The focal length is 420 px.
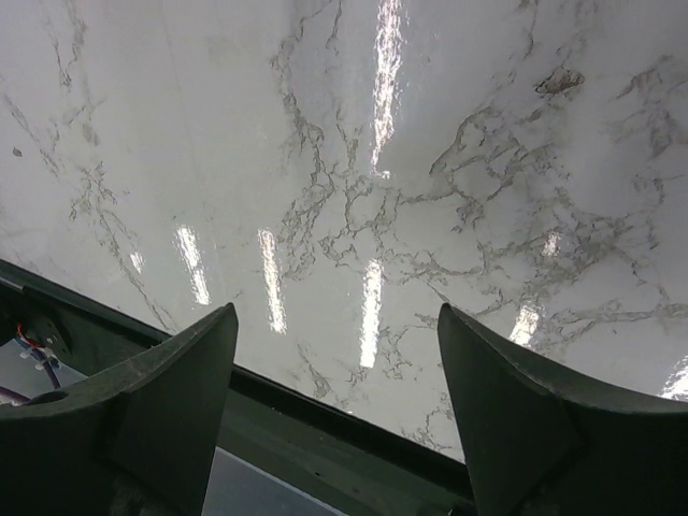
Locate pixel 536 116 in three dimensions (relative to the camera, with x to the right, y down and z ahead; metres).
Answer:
(0.064, -0.047, 0.137)

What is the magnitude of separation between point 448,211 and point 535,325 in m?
0.064

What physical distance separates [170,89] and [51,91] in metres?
0.096

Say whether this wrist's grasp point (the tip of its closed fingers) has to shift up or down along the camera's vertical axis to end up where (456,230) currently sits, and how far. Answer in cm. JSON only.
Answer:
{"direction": "up", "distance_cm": 3.3}

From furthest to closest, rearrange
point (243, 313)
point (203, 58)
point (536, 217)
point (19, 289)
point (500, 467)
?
point (19, 289) → point (243, 313) → point (203, 58) → point (536, 217) → point (500, 467)

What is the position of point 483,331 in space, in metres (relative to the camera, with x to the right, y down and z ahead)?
(0.039, 0.020, 0.116)

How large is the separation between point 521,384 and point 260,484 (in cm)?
42.7

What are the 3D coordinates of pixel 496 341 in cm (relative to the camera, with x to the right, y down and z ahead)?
(4.0, 2.1, 10.8)

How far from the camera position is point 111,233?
0.975ft

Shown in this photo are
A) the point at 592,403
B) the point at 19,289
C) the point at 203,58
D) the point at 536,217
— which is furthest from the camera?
the point at 19,289

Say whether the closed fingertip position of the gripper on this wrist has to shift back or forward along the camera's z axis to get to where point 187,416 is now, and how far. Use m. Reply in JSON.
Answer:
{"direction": "back", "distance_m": 0.047}

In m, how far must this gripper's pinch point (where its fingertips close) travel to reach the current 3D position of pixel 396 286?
0.063

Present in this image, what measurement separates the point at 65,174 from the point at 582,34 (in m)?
0.303

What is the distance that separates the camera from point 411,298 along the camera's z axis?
0.205 metres

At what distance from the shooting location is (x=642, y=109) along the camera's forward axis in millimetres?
123

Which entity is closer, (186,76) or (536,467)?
(536,467)

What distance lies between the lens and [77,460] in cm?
6.1

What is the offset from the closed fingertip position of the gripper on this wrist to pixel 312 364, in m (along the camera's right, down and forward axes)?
(-0.018, 0.049, 0.127)

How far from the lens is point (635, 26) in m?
0.114

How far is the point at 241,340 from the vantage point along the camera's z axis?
0.981 feet

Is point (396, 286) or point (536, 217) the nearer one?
point (536, 217)

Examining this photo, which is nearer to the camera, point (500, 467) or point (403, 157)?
point (500, 467)

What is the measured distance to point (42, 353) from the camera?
541mm

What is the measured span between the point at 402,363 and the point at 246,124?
15.0cm

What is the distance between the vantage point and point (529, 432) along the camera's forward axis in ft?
0.259

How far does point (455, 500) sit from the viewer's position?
0.290m

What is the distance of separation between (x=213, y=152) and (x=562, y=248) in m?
0.164
